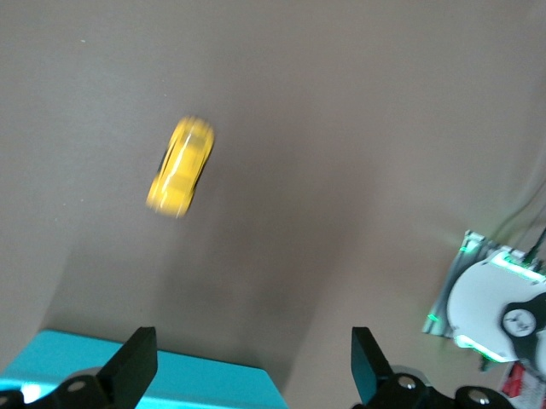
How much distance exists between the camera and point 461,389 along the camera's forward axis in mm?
99

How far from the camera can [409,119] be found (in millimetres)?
488

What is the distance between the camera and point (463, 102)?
514 mm

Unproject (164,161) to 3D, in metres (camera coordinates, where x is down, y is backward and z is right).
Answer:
(-0.054, -0.379, -0.128)

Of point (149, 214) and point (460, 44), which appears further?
point (460, 44)

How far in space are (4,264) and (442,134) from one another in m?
0.602

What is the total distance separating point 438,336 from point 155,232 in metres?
0.525

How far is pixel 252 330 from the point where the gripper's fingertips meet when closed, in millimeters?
325

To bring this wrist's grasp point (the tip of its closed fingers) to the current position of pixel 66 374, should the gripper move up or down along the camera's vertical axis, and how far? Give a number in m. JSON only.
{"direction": "down", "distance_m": 0.101}

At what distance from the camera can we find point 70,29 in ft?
1.103

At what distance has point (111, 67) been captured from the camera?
0.354m

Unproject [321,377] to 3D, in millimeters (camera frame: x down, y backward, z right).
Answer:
(270, -525, 73)

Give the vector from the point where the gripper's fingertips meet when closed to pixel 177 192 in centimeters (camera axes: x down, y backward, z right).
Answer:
(-8.0, -21.1, -10.1)

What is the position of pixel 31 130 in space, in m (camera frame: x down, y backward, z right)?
(-0.081, -0.341, -0.255)

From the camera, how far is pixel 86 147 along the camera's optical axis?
360 mm

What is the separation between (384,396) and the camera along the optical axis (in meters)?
0.097

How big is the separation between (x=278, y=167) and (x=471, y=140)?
0.333 meters

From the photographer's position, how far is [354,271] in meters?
0.506

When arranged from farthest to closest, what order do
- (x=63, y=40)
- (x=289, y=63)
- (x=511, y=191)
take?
(x=511, y=191)
(x=289, y=63)
(x=63, y=40)

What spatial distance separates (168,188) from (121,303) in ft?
0.519

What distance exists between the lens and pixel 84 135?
1.173 feet

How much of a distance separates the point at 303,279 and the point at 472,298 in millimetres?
291

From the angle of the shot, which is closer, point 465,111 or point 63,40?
point 63,40

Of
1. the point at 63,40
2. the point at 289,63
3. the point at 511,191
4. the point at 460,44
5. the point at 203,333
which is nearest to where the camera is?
the point at 63,40

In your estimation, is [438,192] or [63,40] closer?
[63,40]

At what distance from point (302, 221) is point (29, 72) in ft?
1.153

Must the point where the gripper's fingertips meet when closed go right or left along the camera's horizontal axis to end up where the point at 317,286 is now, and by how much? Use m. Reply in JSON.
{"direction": "right", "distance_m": 0.073}
